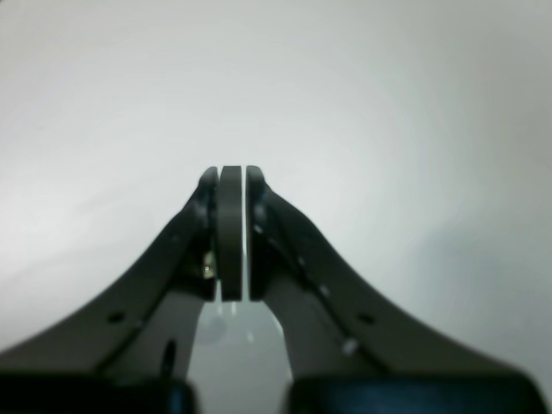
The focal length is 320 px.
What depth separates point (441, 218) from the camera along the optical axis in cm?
20.2

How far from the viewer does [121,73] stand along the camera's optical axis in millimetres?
214

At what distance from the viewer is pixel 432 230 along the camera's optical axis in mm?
201

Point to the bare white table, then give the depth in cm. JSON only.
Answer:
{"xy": [407, 144], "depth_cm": 20.8}

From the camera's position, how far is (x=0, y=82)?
21.4cm

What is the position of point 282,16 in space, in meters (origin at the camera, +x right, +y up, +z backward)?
(0.004, 0.132, -0.219)

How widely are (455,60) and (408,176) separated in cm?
8.5

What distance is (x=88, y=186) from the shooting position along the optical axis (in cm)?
20.5

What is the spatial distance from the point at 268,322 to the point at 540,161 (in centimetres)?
19.8

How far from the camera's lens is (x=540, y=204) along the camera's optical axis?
0.20 metres

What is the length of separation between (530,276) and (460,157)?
0.08m

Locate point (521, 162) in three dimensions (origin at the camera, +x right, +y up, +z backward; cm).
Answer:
(15.4, 2.8, -20.6)

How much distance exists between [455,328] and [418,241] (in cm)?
5.5

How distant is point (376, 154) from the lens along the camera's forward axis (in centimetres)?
20.7

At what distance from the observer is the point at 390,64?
21.4cm
